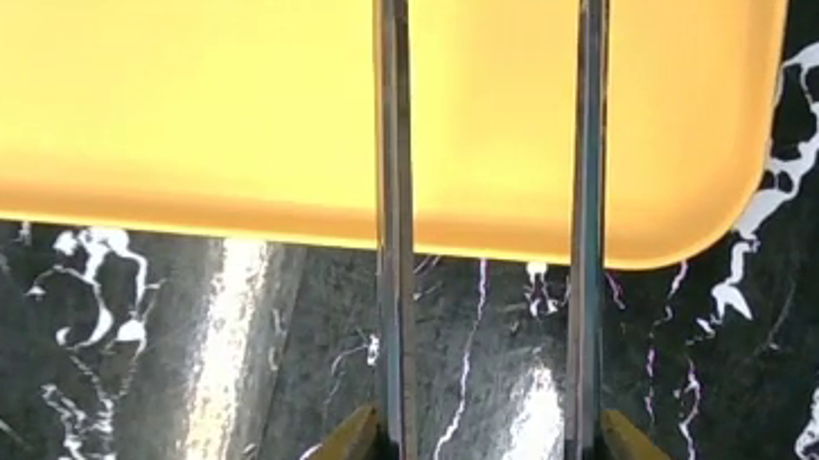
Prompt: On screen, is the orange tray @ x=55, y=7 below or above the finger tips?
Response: In the image, the orange tray @ x=55, y=7 is above the finger tips.

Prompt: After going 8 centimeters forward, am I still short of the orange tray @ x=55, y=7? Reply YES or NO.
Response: YES

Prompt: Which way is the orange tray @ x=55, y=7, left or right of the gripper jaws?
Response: The orange tray @ x=55, y=7? left.

